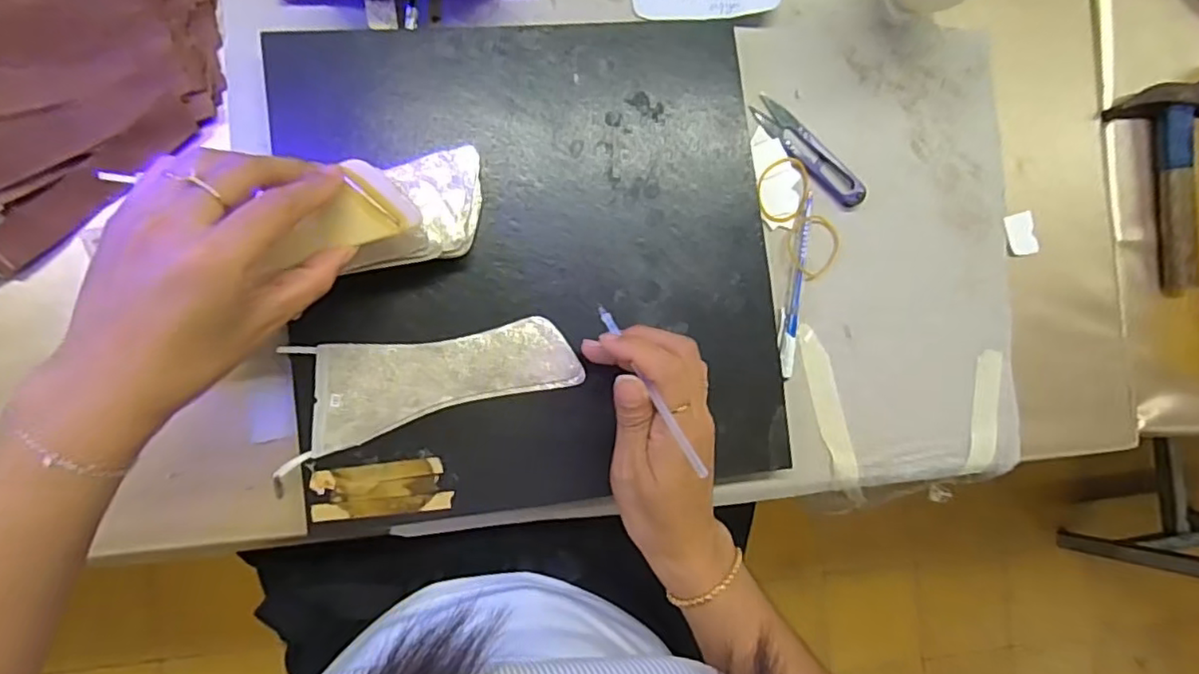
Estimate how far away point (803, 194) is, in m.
0.44
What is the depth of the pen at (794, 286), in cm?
43.4
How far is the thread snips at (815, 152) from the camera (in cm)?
44.1
